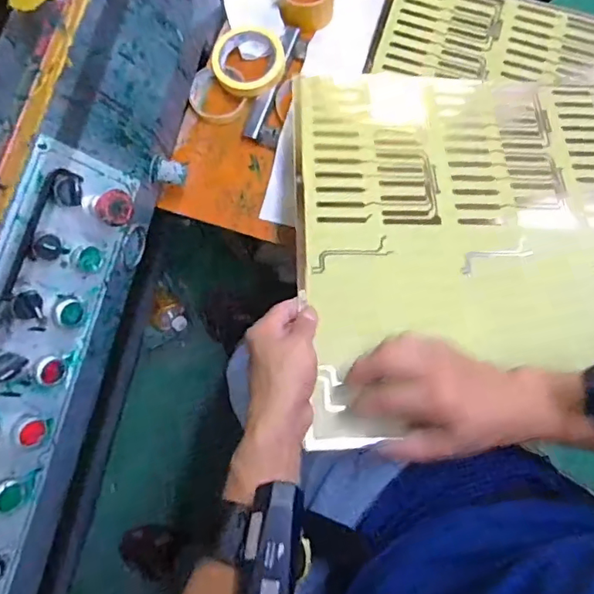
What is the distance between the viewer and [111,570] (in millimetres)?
1239

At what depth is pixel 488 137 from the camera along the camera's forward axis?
575 mm

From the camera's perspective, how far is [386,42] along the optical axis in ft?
2.150

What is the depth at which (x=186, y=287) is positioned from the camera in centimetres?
125.3

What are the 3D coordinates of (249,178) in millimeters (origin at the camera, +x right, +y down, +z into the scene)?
(-64, -166, 677)

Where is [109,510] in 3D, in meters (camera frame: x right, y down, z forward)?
(-0.430, 0.486, 1.256)

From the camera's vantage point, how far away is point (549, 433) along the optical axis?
38.0cm

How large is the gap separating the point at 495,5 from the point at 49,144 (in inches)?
24.18

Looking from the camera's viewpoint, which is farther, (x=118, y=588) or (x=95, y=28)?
(x=118, y=588)

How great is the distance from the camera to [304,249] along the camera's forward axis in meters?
0.520

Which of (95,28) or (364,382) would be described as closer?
(364,382)

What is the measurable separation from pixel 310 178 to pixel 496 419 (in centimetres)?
31.2

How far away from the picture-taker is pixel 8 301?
48.6 centimetres

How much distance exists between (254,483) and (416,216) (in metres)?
0.318

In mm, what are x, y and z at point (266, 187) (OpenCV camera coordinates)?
(-41, -153, 673)

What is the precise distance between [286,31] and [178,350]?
2.810 ft

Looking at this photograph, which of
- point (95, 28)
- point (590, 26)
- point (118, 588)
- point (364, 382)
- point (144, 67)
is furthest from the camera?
point (118, 588)

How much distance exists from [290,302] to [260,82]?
1.134 feet

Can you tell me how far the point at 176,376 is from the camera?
131.9 centimetres

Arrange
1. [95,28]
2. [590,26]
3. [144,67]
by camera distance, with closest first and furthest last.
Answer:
1. [95,28]
2. [144,67]
3. [590,26]

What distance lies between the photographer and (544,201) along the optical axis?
21.57 inches

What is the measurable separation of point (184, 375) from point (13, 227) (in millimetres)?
886
